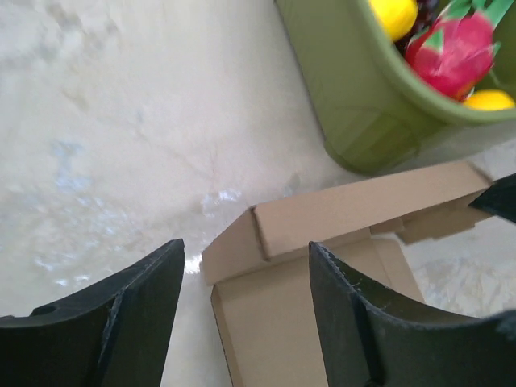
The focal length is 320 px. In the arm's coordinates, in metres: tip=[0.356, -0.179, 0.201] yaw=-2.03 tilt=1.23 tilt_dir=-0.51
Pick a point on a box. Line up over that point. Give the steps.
Box: at (275, 347)
Spot straight below the gripper: (235, 266)
Gap right in the picture ≈ 0.053 m
Gap up in the picture ≈ -0.054 m
Picture right, in the arm's axes = (cos(yaw), sin(yaw)) = (cos(-2.03), sin(-2.03)) = (-0.443, -0.896)
Picture up, in the arm's axes = (-sin(yaw), cos(yaw)) = (0.896, -0.443)
Move = gap right · picture right + gap up · picture up = 0.053 · (-0.443, -0.896) + (-0.054) · (0.896, -0.443) = (-0.072, -0.024) m
Goal = tip + move = (0.356, -0.179) + (-0.072, -0.024) = (0.284, -0.203) m
Distance to move = √((-0.072)² + (-0.024)²) = 0.076 m
Lined up before moving (within 0.02 m)? 0.076 ≥ 0.02, so no
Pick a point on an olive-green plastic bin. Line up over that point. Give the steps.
Olive-green plastic bin: at (380, 116)
Spot straight below the gripper: (235, 266)
Gap right in the picture ≈ 0.125 m
Gap up in the picture ≈ 0.137 m
Picture right, in the arm's axes = (cos(yaw), sin(yaw)) = (cos(-2.03), sin(-2.03)) = (-0.443, -0.896)
Picture up, in the arm's axes = (-sin(yaw), cos(yaw)) = (0.896, -0.443)
Move = gap right · picture right + gap up · picture up = 0.125 · (-0.443, -0.896) + 0.137 · (0.896, -0.443) = (0.067, -0.173) m
Goal = tip + move = (0.356, -0.179) + (0.067, -0.173) = (0.423, -0.352) m
Distance to move = √(0.067² + (-0.173)²) = 0.186 m
Lined up before moving (within 0.02 m)? 0.186 ≥ 0.02, so no
